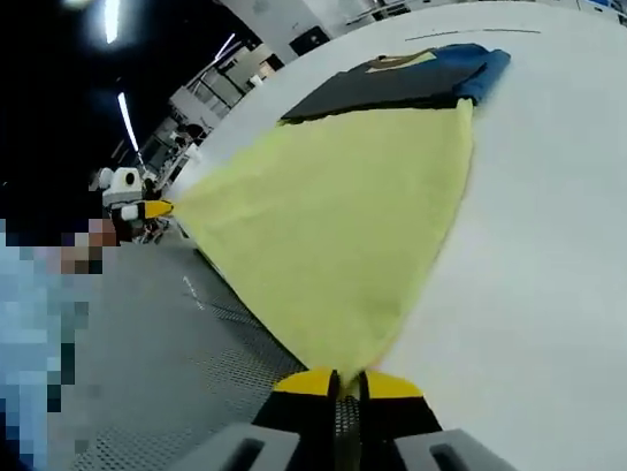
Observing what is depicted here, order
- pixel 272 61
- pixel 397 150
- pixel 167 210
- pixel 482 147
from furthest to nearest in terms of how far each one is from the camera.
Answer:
pixel 272 61 > pixel 167 210 > pixel 397 150 > pixel 482 147

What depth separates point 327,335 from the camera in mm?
127

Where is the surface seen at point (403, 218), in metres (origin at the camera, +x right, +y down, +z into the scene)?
(0.055, -0.011, 0.142)

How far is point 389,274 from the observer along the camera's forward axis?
12.3 cm

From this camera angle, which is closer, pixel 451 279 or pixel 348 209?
pixel 451 279

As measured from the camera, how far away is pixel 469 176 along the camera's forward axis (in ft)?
0.410

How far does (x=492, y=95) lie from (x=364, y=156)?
0.136m

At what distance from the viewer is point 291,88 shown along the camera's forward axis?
23.34 inches

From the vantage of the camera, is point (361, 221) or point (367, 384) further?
point (361, 221)

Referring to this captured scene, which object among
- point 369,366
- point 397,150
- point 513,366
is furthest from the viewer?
point 397,150

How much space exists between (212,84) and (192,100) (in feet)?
1.916

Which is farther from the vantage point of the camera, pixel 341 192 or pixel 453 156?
pixel 341 192

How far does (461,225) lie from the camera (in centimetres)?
11.5

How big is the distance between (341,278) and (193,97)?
619.3 centimetres

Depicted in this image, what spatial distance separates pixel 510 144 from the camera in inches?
4.48

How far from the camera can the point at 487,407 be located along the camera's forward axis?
6.2 centimetres

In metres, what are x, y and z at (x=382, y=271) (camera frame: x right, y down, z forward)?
(0.037, 0.019, 0.126)

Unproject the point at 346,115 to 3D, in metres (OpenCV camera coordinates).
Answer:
(0.036, -0.143, 0.262)

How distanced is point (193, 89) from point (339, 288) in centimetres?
628.9

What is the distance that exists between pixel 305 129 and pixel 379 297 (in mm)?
264

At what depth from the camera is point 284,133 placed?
1.145 ft

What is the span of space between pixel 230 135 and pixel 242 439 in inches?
33.12

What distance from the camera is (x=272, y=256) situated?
0.195 meters
